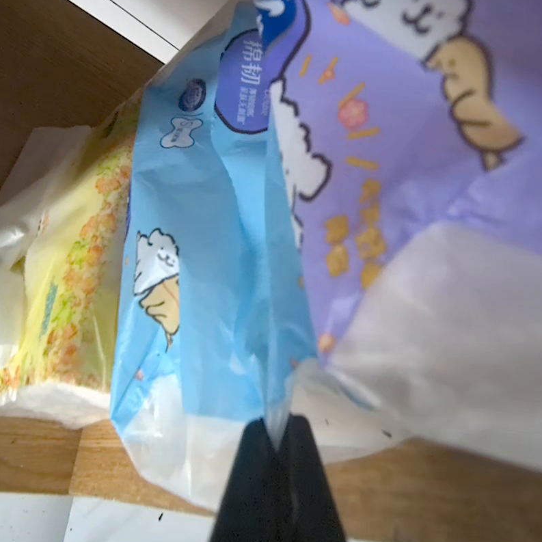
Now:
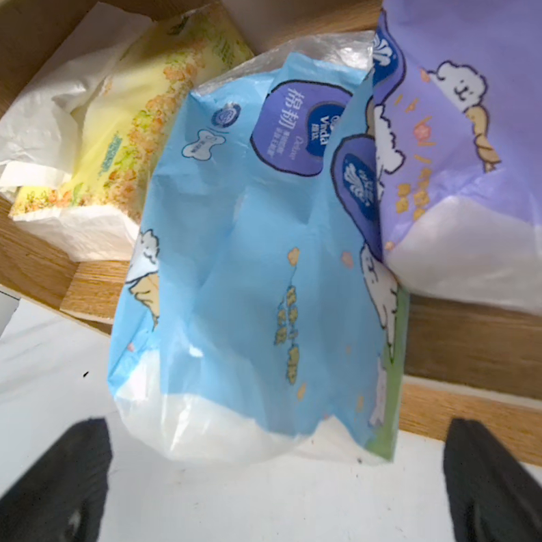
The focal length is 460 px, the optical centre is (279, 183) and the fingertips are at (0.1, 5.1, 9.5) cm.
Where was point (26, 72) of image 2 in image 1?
out of view
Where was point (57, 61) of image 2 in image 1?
out of view
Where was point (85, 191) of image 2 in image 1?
[29, 364]
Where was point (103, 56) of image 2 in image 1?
[39, 188]
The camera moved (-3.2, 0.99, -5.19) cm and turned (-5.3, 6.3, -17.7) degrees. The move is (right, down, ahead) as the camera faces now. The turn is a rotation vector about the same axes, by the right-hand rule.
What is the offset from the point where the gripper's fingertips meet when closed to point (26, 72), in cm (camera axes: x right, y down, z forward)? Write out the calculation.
Same point in image 1: out of view, so can't triangulate
Depth ≈ 26.1 cm
Right of the camera ≈ -14.4 cm
Down from the camera ≈ -5.9 cm
From the fingertips = (right, down, depth) - fingertips = (-14.4, -5.9, 26.1) - (0.1, 5.1, 9.5) = (-14.5, -11.0, 16.6) cm
If I closed now, would that point be between the fingertips? no
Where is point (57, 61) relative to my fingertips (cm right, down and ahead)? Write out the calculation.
Same point in image 1: out of view, so can't triangulate
Depth ≈ 26.2 cm
Right of the camera ≈ -12.7 cm
Down from the camera ≈ -6.5 cm
From the fingertips = (right, down, depth) - fingertips = (-12.7, -6.5, 26.2) - (0.1, 5.1, 9.5) = (-12.8, -11.6, 16.7) cm
If I closed now, would that point be between the fingertips? no
